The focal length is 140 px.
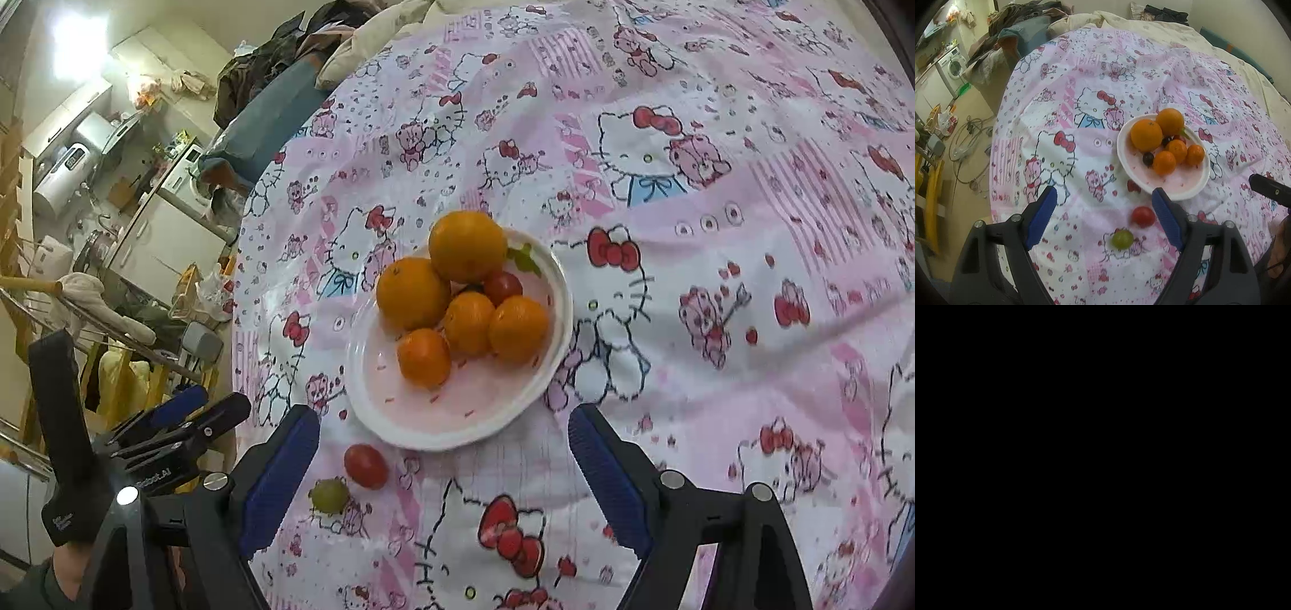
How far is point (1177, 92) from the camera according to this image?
38.0 centimetres

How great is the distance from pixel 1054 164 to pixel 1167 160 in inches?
7.47

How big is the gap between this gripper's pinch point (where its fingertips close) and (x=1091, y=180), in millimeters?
97

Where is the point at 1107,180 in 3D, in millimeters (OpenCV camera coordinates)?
(7, 50, 235)

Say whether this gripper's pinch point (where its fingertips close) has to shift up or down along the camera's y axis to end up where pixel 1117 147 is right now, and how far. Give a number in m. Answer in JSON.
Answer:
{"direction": "up", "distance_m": 0.042}

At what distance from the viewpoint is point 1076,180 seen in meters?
0.223

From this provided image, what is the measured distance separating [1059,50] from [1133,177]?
43.2 cm

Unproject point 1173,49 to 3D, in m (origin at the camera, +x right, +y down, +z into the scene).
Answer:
(0.283, -0.407, 0.427)

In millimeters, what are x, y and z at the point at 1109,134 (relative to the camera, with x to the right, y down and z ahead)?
(11, -32, 279)

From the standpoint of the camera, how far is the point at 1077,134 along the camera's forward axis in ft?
0.871

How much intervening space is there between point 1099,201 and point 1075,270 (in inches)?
4.59

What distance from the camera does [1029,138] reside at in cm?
24.9

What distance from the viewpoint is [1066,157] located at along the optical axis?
235 mm

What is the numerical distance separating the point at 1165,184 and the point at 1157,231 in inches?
3.38

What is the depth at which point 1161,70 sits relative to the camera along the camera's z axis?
1.292 feet

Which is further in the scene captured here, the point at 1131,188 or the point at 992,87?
the point at 992,87

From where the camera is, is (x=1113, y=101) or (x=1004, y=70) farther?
(x=1004, y=70)

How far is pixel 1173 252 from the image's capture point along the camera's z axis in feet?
0.568

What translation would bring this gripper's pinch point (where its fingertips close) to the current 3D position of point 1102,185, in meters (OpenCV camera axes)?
(-0.002, 0.021, 0.096)

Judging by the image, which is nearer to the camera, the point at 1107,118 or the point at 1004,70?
the point at 1107,118

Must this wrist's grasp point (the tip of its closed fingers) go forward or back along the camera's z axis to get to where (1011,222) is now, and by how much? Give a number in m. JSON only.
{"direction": "back", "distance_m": 0.067}

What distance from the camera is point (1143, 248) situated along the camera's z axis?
7.21 inches

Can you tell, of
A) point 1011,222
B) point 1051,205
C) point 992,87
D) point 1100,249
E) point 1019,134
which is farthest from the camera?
point 992,87

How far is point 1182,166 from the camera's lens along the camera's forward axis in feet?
0.852

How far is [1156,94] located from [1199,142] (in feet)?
0.542

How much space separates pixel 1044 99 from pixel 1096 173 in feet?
0.695

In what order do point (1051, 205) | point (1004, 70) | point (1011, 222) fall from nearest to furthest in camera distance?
1. point (1011, 222)
2. point (1051, 205)
3. point (1004, 70)
